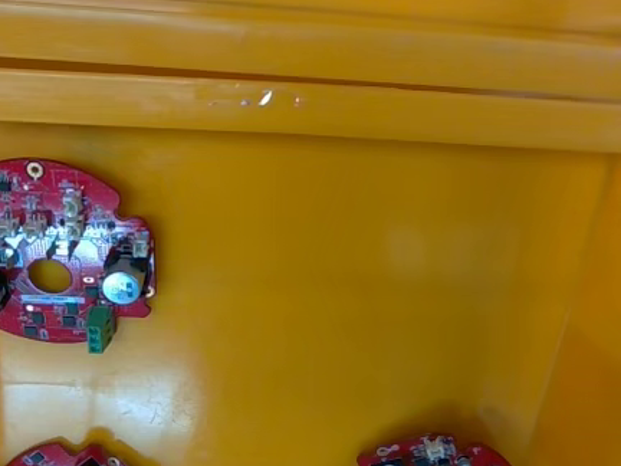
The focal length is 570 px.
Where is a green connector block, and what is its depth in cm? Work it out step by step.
Position in the image: (99, 322)
Edges: (100, 305), (100, 353)
Span in the image = 353 - 305 = 48 px
Physical span ~ 2.1 cm
Distance = focal length * physical span / span in the image = 570 * 2.1 / 48 = 24.9 cm
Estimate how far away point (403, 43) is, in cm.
16.1
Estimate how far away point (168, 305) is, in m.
0.259
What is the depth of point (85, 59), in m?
0.159
